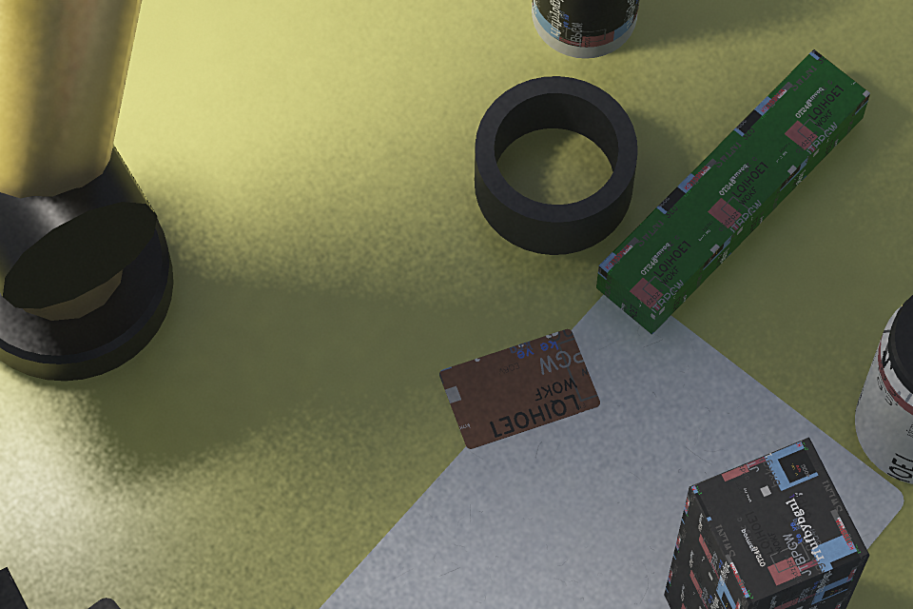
How far back from the lens is the box @ (x=731, y=191)? Reply in plain English.
1.70 metres, roughly.
How far back from the lens is the card @ (x=519, y=388)? Reply in plain English.
1.68 metres, roughly.
How far back from the lens is point (x=90, y=257)? Reply in plain English.
1.57 metres, roughly.
How far back from the lens is point (x=456, y=63)? Reply in plain English.
1.77 metres, roughly.
